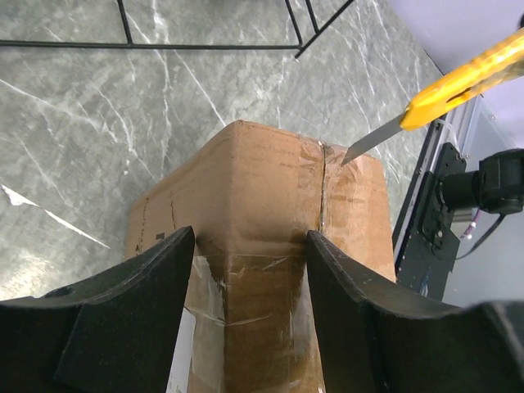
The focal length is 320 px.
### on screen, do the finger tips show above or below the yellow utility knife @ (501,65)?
below

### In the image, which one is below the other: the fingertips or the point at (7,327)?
the point at (7,327)

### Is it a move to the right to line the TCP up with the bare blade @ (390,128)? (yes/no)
yes

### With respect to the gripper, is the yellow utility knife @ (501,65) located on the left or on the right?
right

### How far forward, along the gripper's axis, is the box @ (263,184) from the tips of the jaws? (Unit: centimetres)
0.9 centimetres

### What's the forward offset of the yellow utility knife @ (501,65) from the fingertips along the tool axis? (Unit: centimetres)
2.7 centimetres

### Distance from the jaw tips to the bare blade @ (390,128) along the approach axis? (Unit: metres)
0.028 metres

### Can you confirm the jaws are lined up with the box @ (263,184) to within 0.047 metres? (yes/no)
yes

